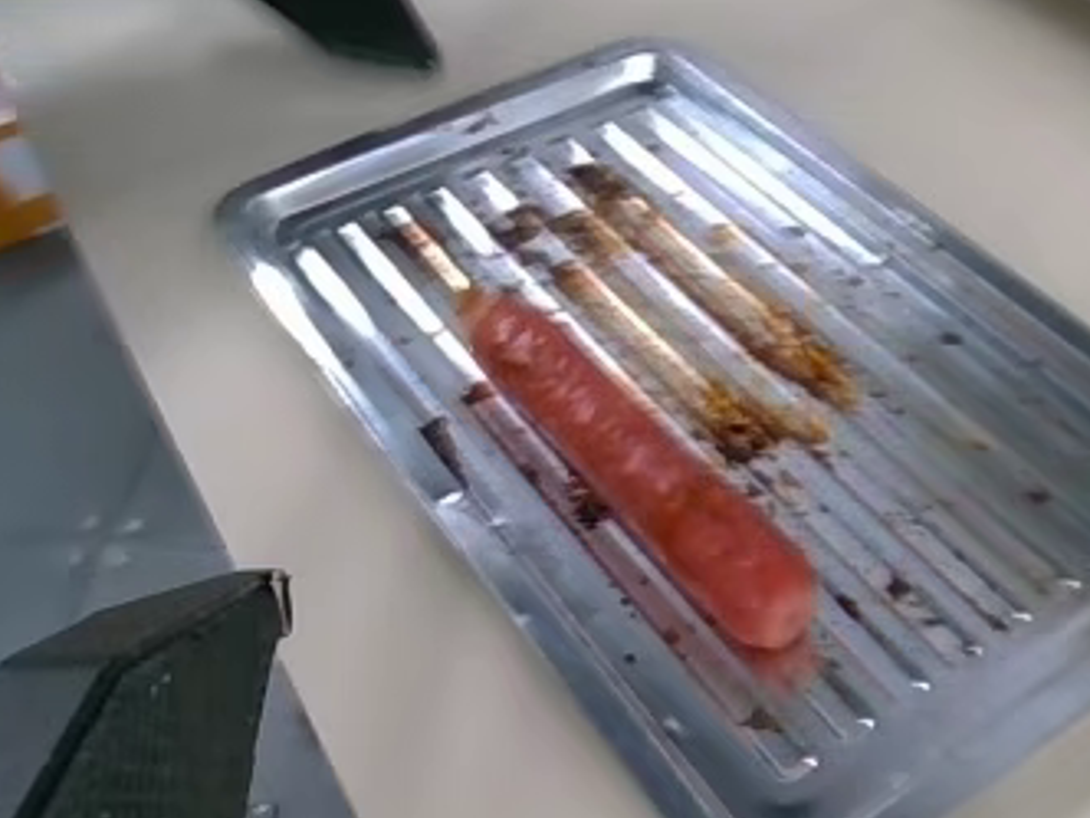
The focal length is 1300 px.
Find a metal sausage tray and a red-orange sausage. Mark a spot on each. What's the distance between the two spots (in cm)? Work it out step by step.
Metal sausage tray: at (996, 494), depth ≈ 27.3 cm
Red-orange sausage: at (717, 543), depth ≈ 24.6 cm
Gap in the image plane ≈ 6.0 cm
Depth gap = 27.3 − 24.6 = 2.7 cm
Total distance = √(gap in the image plane² + depth gap²) = √(6.0² + 2.7²) = 6.6 cm
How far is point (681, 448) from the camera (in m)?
0.266
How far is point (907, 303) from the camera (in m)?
0.313
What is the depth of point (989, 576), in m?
0.259
